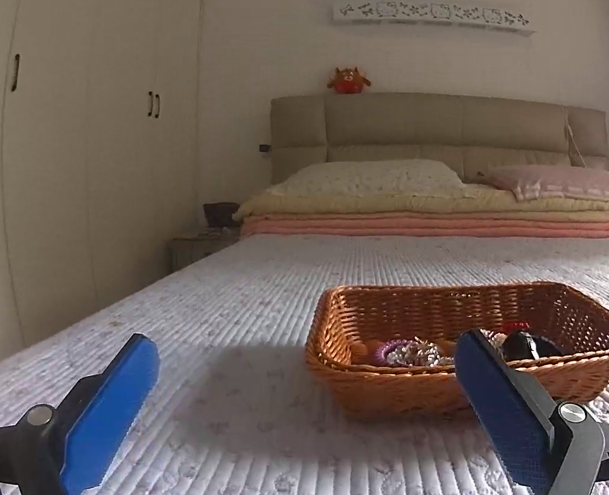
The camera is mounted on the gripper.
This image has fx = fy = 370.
In camera coordinates, pixel (355,190) has a depth of 128 cm.
The brown wicker basket seen at (393,389) is at a depth of 23 cm.
As far as I can tell, pixel (63,172) is 111 cm from the camera.
The image puts pixel (263,160) at a depth of 205 cm.
Comparing pixel (221,277) with pixel (181,182), the nearer to the camera is pixel (221,277).
